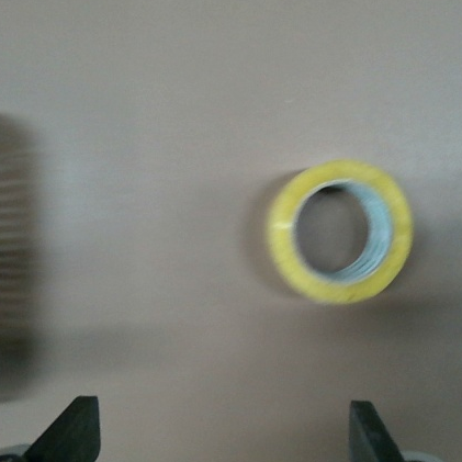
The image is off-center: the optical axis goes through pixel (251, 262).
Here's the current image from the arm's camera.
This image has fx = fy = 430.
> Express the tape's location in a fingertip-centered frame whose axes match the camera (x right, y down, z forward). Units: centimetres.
[11.5, -11.4, 17.9]
